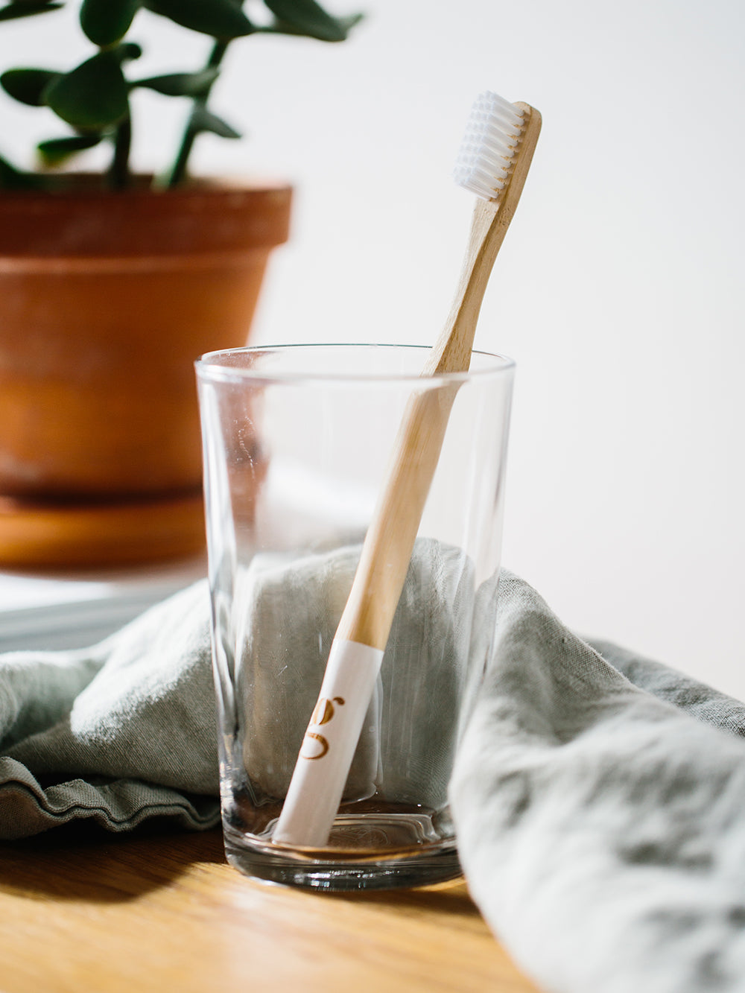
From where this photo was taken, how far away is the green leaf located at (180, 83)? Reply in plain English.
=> Depth: 636mm.
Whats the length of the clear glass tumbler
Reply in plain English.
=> I'd guess 133mm.
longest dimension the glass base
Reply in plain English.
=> close to 56mm
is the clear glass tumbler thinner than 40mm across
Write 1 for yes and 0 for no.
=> 0
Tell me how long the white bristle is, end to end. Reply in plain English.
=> About 25mm, I think.
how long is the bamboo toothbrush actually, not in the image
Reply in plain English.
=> I make the bamboo toothbrush about 186mm.
